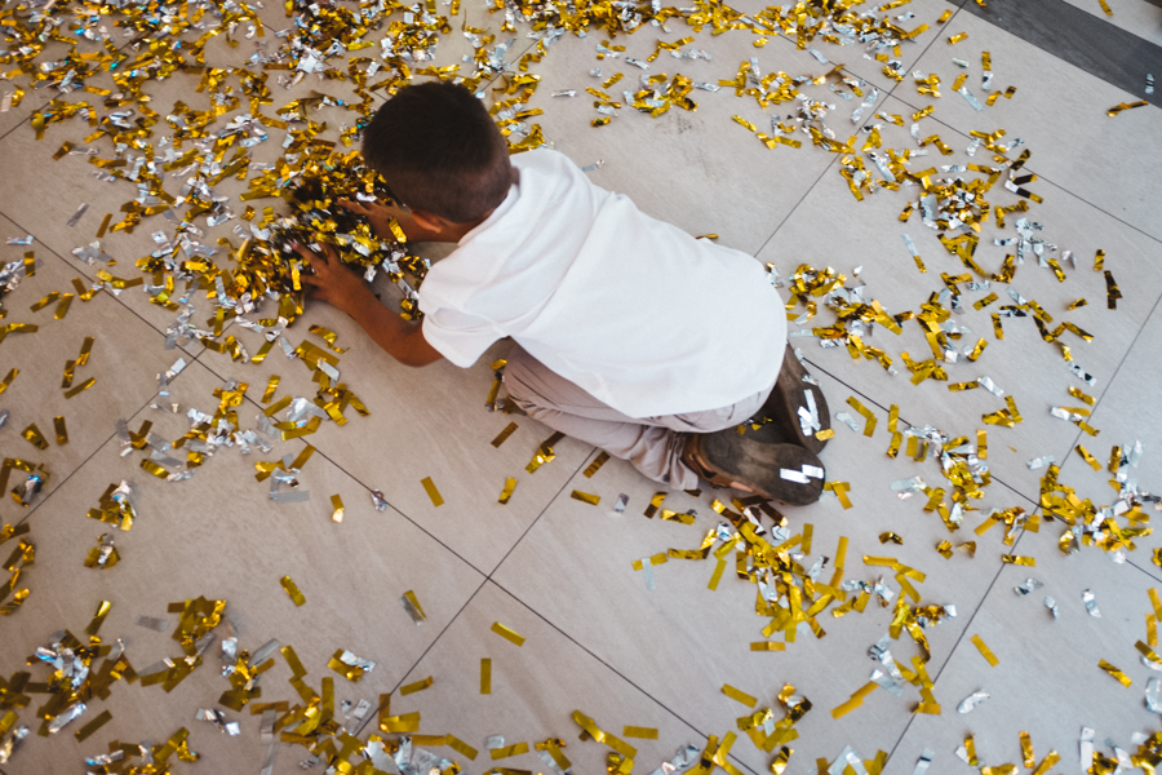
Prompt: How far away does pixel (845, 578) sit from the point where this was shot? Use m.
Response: That's 1.316 m.

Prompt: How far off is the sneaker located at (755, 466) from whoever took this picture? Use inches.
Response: Approximately 50.8 in.

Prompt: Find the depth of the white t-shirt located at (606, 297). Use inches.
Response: That's 40.1 in.

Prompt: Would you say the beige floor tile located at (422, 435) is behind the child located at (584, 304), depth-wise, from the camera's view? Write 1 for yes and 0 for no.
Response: 1

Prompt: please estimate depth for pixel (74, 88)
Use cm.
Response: Its depth is about 163.3 cm.

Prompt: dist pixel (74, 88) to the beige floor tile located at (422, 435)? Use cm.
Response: About 96.7 cm, straight-line.

